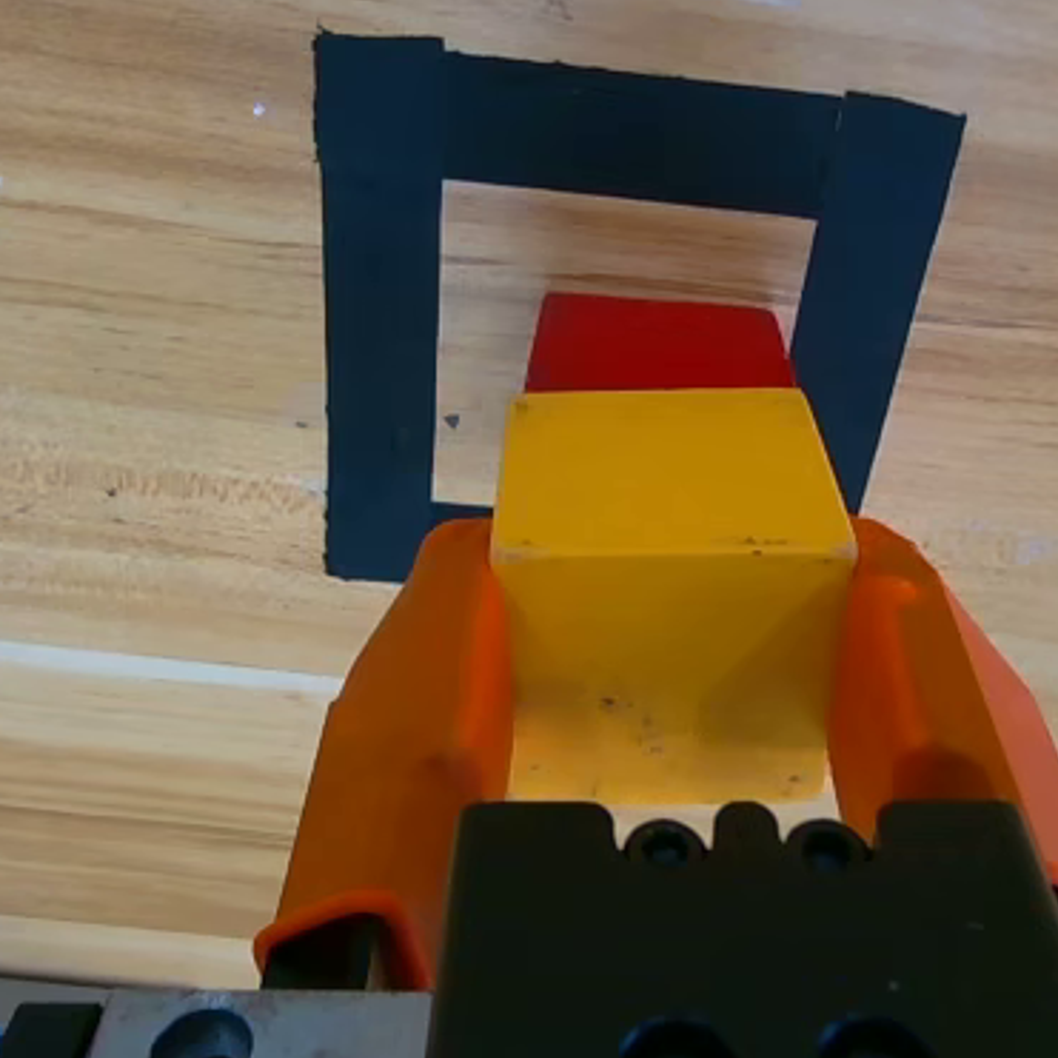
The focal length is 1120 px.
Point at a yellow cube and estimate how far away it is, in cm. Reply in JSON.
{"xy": [671, 531], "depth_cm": 12.9}
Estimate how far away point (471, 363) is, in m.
0.200
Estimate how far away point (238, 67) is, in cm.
17.4
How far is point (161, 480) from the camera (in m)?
0.214
